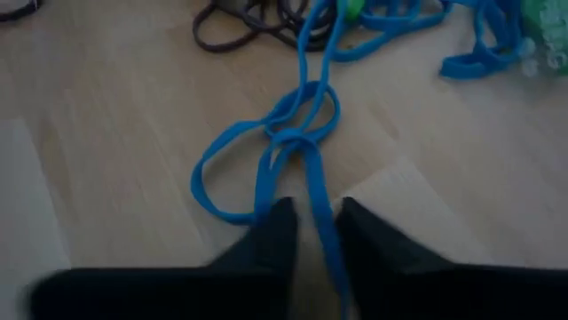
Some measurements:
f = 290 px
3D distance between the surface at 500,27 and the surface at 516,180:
69 mm
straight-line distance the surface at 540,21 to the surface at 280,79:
115 mm
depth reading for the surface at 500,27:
126 mm
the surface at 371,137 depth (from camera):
110 mm
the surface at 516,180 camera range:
107 mm
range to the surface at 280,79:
117 mm
